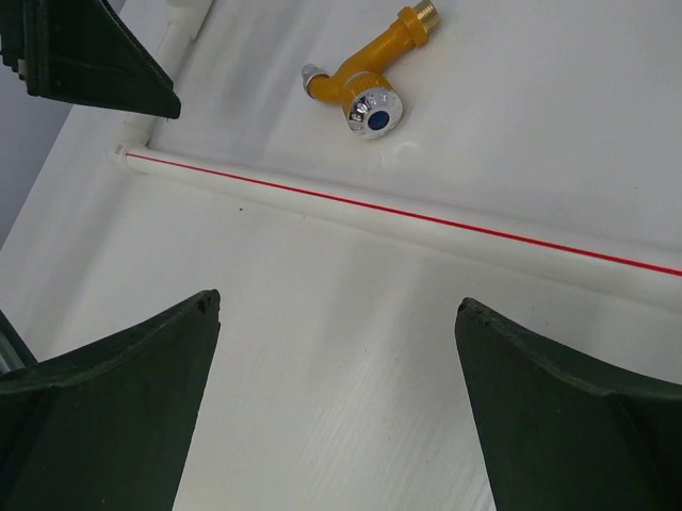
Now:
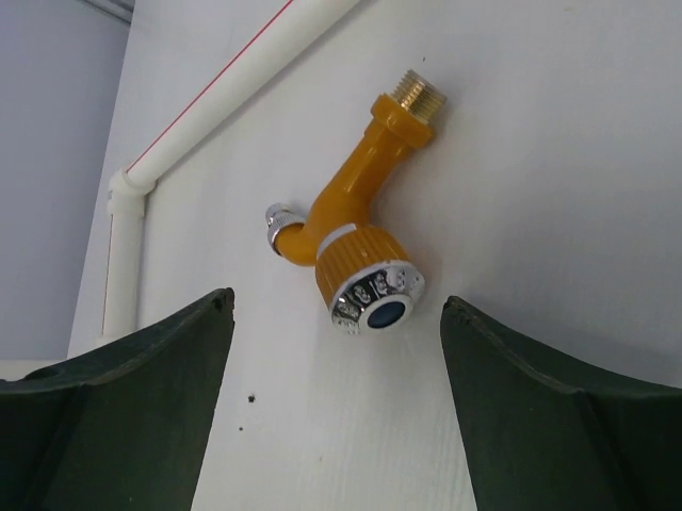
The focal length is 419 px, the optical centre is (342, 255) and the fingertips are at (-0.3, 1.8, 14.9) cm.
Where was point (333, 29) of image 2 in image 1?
out of view
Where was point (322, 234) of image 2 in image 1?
[347, 76]
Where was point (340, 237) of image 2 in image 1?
[362, 75]
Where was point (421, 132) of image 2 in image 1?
[422, 35]
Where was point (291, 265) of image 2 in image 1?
[321, 105]
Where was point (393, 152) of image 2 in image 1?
[403, 42]
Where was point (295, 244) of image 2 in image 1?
[325, 86]
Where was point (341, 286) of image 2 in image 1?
[358, 96]
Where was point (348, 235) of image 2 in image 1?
[365, 74]
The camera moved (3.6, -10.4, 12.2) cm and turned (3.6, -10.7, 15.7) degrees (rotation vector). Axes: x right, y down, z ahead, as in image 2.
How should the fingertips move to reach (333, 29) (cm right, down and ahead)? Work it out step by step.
Same point in image 1: out of view, so can't triangulate
Depth by eye ≈ 24.2 cm
Right of the camera ≈ -0.6 cm
Down from the camera ≈ -13.2 cm
From the fingertips = (right, down, depth) - fingertips = (-0.6, -13.2, 24.2) - (-0.3, 1.8, 14.9) = (-0.3, -15.0, 9.3) cm
Is that point where the fingertips would close? no
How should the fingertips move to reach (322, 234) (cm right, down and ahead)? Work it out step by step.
Same point in image 1: (347, 76)
Lens distortion: small
Corrected for the turn = (347, 76) rotated by (-3.6, 10.7, -15.7) degrees = (379, 99)
Parallax in y = 99 - 234 = -135 px
Pixels from centre = 99 - 255 = -156 px
Depth = (focal length * move down - pixels from centre * move ahead) / parallax = (419 * (-10.4) - (-156) * 12.2) / (-135) = (-4357.6 - (-1903.2)) / (-135) = -2454.4 / (-135) = 18.2 cm
Right of the camera = (x - centre x) * depth / focal length = (322 - 342) * 18.2 / 419 = -0.9 cm
Down from the camera = (y - centre y) * depth / focal length = (234 - 255) * 18.2 / 419 = -0.9 cm
From the fingertips = (right, down, depth) - fingertips = (-0.9, -0.9, 18.2) - (-0.3, 1.8, 14.9) = (-0.6, -2.7, 3.3) cm
Is that point where the fingertips would close? no
